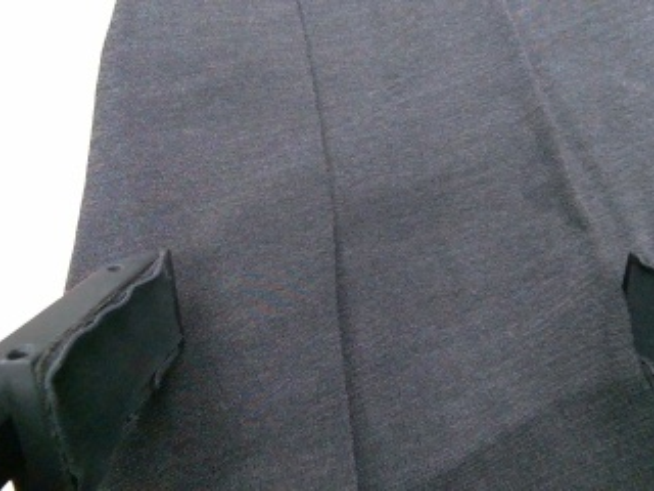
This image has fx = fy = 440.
Query: What depth would a depth sensor at the camera report for the grey pleated cloth at pixel (413,185)?
Result: 13.0 centimetres
Query: Please report the distance between the lens and the spot at pixel (469,344).
Result: 10.3 centimetres
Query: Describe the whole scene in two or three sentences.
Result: A dark grey piece of fabric fills most of the view, with long creases or seams running down it. The black fingers of a gripper show at the lower left and the right edge. A bright white area is visible at the upper left, beyond the edge of the fabric.
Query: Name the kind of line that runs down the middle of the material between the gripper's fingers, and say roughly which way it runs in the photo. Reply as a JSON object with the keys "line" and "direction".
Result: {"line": "crease or seam", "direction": "top to bottom"}
